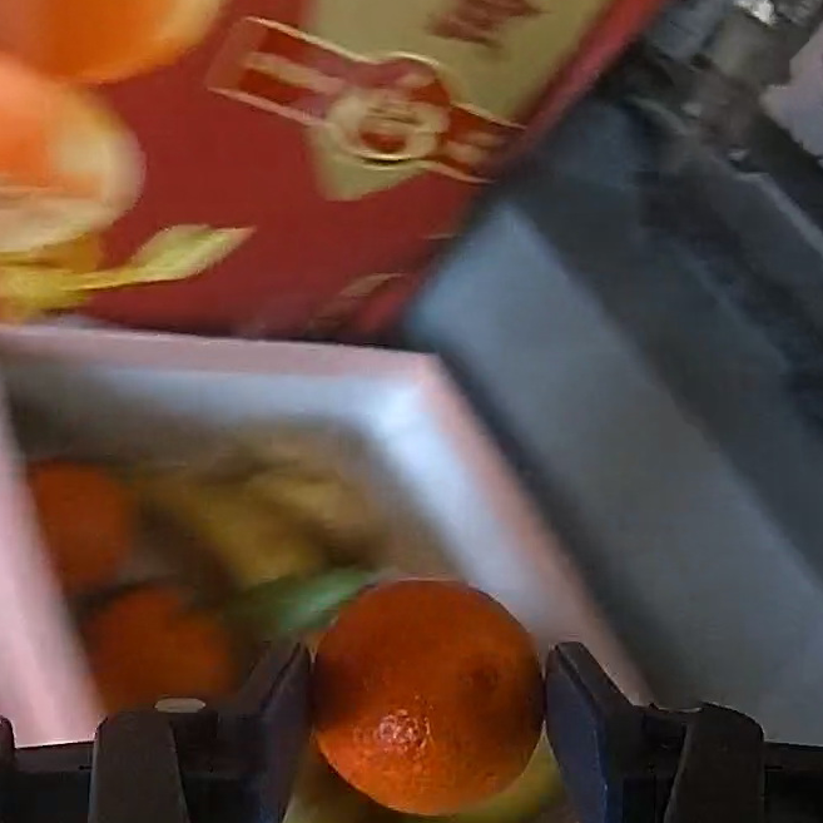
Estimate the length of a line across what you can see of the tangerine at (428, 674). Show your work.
Actual size ≈ 3.8 cm
Opposite edges: (428, 580), (428, 814)
Size in pixels = 814 - 580 = 234 px
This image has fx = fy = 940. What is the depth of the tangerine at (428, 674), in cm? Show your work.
Distance from the camera = focal length · actual size / size in pixels = 940 · 3.8 / 234 = 15.3 cm
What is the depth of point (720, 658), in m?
0.34
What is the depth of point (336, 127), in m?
0.28
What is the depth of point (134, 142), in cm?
25.5
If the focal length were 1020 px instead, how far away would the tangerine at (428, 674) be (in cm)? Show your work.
Distance from the camera = focal length · actual size / size in pixels = 1020 · 3.8 / 234 = 16.6 cm
